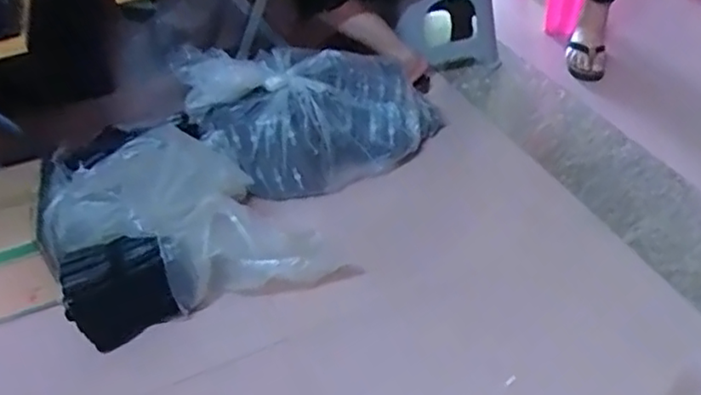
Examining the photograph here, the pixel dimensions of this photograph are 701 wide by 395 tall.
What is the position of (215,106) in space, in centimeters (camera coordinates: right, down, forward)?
(-30.2, -20.3, 145.1)

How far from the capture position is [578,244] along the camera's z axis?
1.192 m

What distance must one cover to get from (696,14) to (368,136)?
43.56 inches

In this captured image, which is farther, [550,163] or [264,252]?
[550,163]

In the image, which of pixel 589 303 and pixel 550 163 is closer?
pixel 589 303

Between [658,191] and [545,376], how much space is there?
595mm

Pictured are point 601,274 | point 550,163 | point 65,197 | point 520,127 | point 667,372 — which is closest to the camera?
point 667,372

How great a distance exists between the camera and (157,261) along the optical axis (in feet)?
3.982

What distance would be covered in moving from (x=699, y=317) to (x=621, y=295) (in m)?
0.145

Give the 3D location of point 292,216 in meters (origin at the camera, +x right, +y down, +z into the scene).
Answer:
(-0.128, 0.042, 1.425)

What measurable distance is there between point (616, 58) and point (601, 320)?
0.991 meters

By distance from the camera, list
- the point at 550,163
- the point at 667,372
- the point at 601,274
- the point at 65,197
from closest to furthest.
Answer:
1. the point at 667,372
2. the point at 601,274
3. the point at 65,197
4. the point at 550,163

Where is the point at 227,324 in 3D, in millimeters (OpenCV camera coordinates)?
(-238, 246, 1255)

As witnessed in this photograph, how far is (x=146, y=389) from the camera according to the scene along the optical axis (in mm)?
1191

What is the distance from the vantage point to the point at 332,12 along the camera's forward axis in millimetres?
1666

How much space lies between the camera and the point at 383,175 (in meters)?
1.525

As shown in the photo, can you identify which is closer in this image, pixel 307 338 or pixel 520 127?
pixel 307 338

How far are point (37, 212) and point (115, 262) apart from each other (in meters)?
0.194

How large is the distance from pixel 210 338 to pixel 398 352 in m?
0.360

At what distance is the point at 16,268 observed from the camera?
47.76 inches

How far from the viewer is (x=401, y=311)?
1215mm

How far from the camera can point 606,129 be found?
1.567 meters

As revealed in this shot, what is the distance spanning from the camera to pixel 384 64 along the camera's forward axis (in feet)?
5.282
